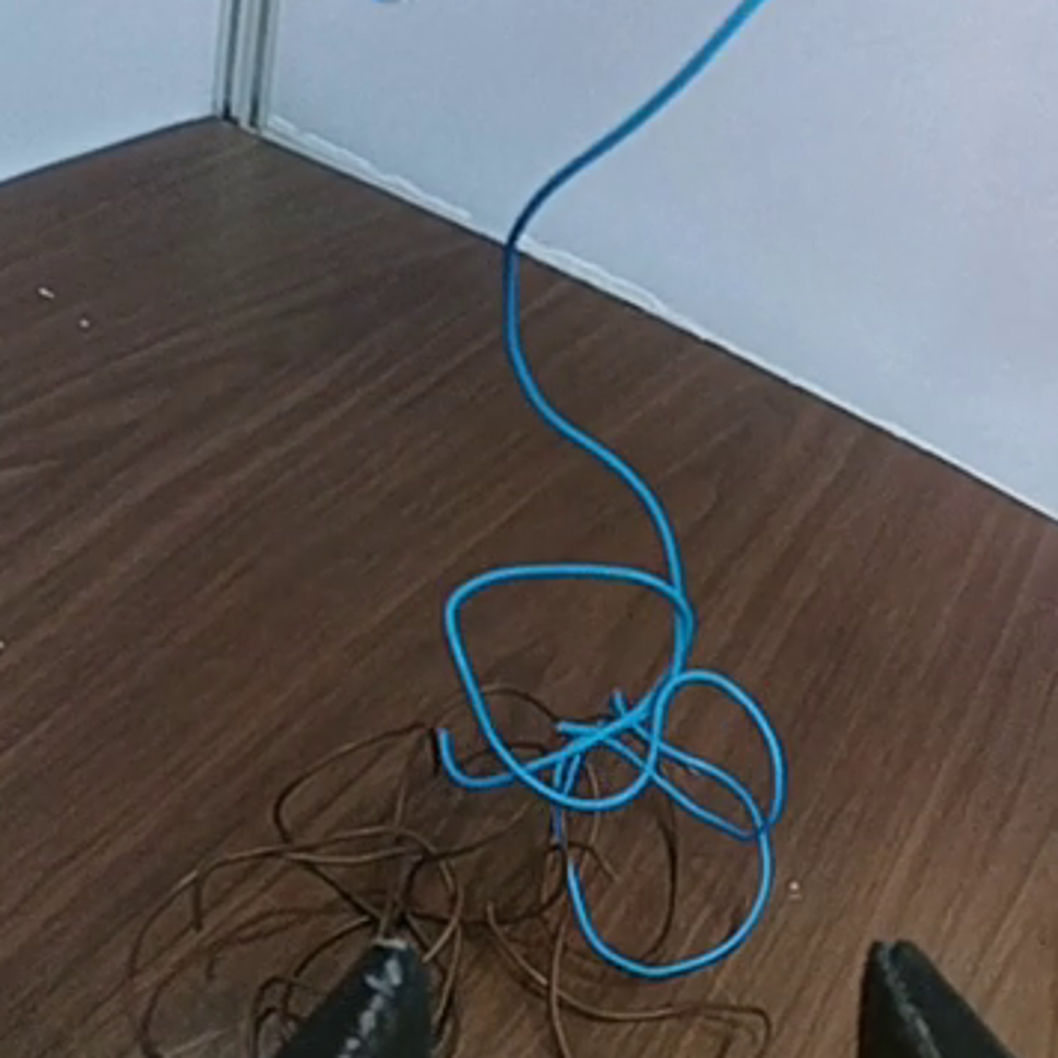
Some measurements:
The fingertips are 14.8 centimetres off the work surface.
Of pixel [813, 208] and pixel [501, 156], pixel [813, 208] is higher.
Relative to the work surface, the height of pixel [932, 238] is 7.9 centimetres.
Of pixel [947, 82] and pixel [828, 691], pixel [828, 691] is lower.
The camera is 24.3 centimetres above the work surface.
